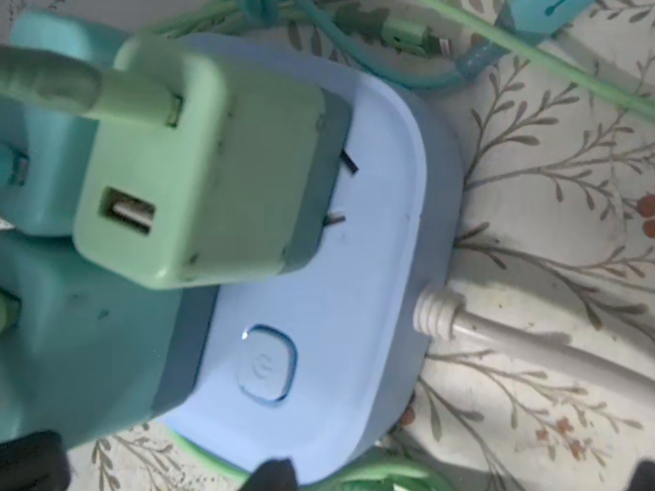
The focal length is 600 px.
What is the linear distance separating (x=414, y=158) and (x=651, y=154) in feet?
0.193

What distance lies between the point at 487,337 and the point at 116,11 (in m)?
0.173

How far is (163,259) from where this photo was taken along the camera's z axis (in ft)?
0.362

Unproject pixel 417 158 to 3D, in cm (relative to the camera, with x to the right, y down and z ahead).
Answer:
(2.1, -1.9, 13.5)

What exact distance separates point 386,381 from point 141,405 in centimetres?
5.6

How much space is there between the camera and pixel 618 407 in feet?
0.460

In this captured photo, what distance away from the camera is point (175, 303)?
154 millimetres

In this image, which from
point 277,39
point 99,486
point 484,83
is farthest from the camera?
point 99,486

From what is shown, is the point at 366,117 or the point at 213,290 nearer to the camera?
the point at 366,117

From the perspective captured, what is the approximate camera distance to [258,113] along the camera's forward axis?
0.365 feet

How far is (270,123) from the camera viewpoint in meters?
0.115

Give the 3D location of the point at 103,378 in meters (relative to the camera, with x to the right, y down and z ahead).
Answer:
(-0.044, 0.025, 0.145)

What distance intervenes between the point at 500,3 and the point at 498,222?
0.185ft

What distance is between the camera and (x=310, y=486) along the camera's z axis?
160 millimetres

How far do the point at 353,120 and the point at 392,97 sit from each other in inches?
0.45

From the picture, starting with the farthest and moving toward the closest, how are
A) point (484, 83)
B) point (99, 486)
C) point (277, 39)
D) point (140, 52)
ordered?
1. point (99, 486)
2. point (277, 39)
3. point (484, 83)
4. point (140, 52)

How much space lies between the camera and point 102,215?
11.8cm

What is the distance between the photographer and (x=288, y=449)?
156 mm

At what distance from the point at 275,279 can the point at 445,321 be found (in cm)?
4.3

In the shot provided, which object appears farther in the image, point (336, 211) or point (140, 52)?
point (336, 211)

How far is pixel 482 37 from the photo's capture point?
15.4 cm

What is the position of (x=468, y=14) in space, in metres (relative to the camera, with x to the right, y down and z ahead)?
(0.036, -0.056, 0.145)

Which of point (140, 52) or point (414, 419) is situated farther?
point (414, 419)
